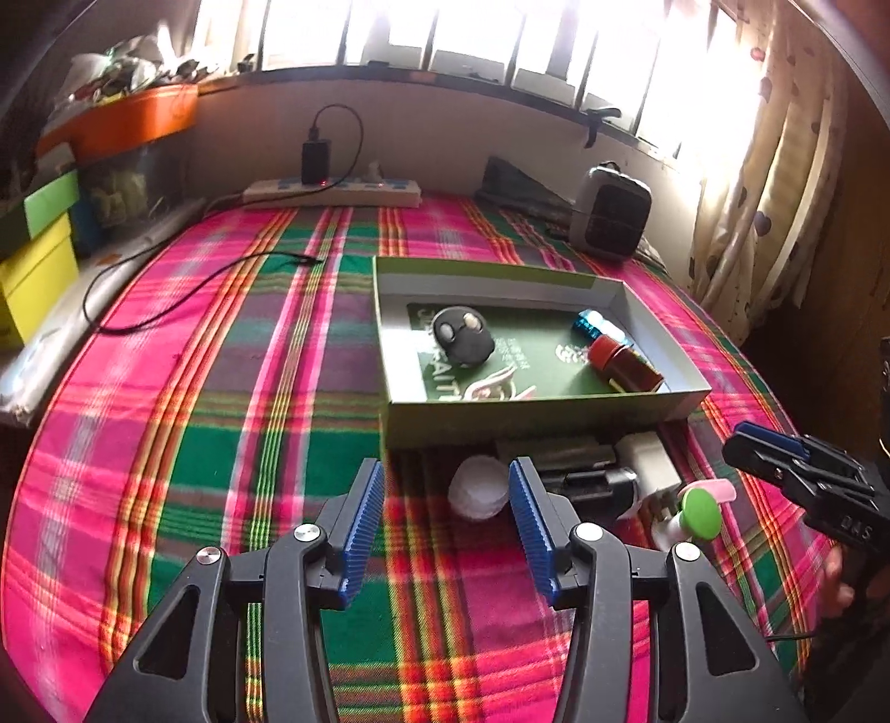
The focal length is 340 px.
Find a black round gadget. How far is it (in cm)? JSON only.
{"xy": [465, 337], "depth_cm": 21.3}
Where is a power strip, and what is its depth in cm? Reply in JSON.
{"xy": [334, 192], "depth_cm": 40.3}
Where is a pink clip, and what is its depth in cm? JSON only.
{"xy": [495, 388], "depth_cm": 18.9}
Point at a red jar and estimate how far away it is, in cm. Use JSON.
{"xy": [623, 367], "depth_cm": 21.0}
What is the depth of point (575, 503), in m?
0.14
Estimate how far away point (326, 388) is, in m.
0.19
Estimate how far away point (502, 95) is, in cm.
42.1
